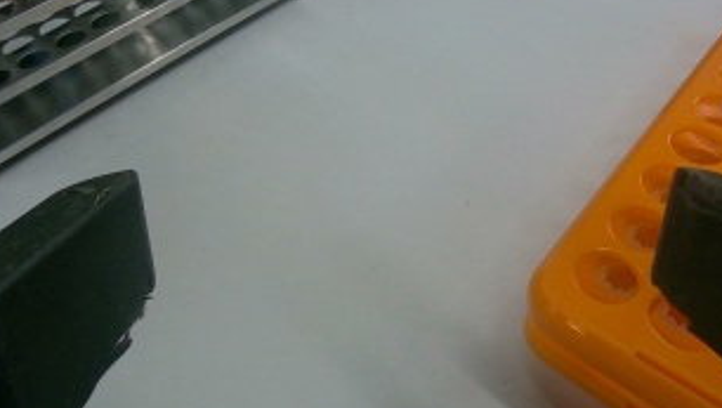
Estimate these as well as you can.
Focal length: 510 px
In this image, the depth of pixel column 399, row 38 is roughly 32.4 cm.
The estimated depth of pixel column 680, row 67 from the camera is 27.4 cm.
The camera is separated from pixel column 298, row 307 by 21.2 cm.
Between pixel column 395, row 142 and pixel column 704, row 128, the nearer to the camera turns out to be pixel column 704, row 128.
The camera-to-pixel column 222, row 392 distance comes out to 19.4 cm.
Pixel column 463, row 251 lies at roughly 21.9 cm from the camera.
